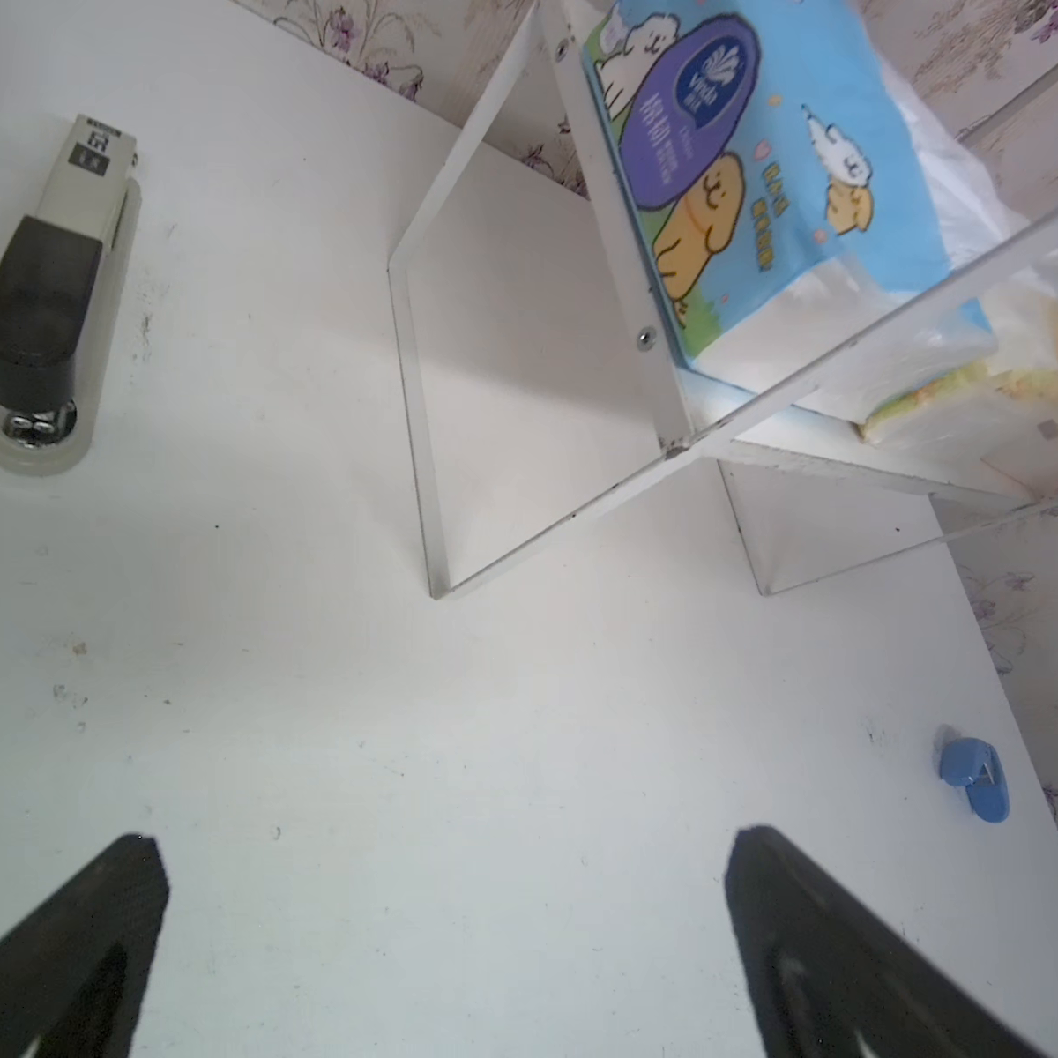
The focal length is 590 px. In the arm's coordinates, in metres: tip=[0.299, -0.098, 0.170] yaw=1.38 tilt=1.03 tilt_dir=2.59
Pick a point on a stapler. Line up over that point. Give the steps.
Stapler: at (53, 299)
Where the gripper would land: (232, 847)
Offset right in the image ≈ -0.095 m
Offset up in the image ≈ 0.157 m
Image right, in the arm's axes = (cos(yaw), sin(yaw)) = (cos(1.38), sin(1.38)) = (0.190, 0.982)
Image up, in the arm's axes = (-sin(yaw), cos(yaw)) = (-0.982, 0.190)
Move = offset right × image right + offset up × image up = -0.095 × (0.190, 0.982) + 0.157 × (-0.982, 0.190) = (-0.172, -0.063) m
Target = tip + move = (0.299, -0.098) + (-0.172, -0.063) = (0.127, -0.161) m
Length of the move = √((-0.172)² + (-0.063)²) = 0.183 m
Lined up before the move (within 0.02 m)? 0.183 ≥ 0.02, so no
